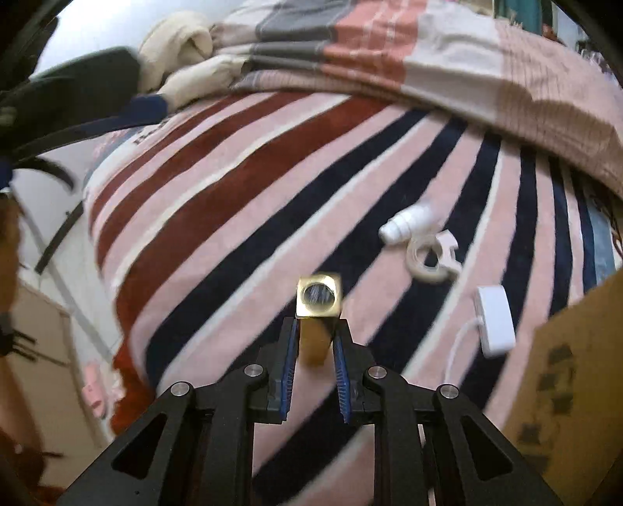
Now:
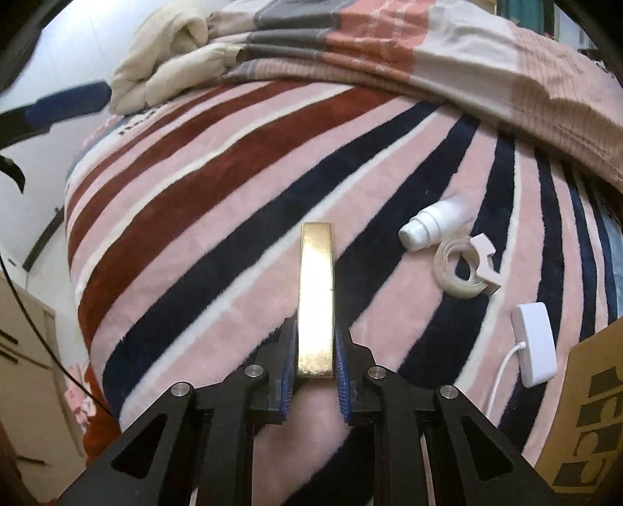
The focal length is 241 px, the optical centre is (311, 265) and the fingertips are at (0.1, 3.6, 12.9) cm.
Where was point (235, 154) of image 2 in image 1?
[249, 167]
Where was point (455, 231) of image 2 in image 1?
[424, 229]
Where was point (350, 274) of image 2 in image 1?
[340, 264]
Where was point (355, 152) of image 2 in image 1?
[349, 164]
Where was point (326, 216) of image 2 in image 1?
[323, 221]
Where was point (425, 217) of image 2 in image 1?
[399, 219]
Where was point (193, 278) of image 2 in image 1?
[222, 271]
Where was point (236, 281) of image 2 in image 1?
[256, 273]
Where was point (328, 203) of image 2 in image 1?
[325, 210]
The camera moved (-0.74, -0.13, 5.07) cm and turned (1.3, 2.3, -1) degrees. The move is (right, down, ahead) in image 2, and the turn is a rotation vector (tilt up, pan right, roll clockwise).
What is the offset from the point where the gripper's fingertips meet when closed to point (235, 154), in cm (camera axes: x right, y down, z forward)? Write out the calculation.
In image 1: (249, 167)
Lens distortion: too large to triangulate
Depth by eye ≈ 21.4 cm
Right of the camera ≈ -7.6 cm
Down from the camera ≈ -11.1 cm
Offset = (right, down, depth) − fingertips = (-7.6, -11.1, 21.4) − (0.1, 3.6, 12.9) = (-7.7, -14.7, 8.5) cm
Would the fingertips close on that exact spot? no
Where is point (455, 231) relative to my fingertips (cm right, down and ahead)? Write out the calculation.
In image 1: (424, 229)
Lens distortion: too large to triangulate
Depth by eye ≈ 14.0 cm
Right of the camera ≈ 9.7 cm
Down from the camera ≈ -2.3 cm
Offset = (right, down, depth) − fingertips = (9.7, -2.3, 14.0) − (0.1, 3.6, 12.9) = (9.6, -5.9, 1.1) cm
Would the fingertips close on that exact spot? no
